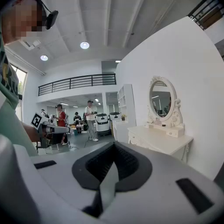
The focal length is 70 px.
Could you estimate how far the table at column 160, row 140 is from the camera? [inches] 22.7 inches.
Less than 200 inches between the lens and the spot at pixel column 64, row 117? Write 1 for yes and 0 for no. 1
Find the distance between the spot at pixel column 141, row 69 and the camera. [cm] 125.9 centimeters.
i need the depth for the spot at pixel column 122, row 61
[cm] 247.2 centimeters.
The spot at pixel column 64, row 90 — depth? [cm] 384.9 centimeters.
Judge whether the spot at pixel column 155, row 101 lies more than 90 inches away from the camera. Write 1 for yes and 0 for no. 0
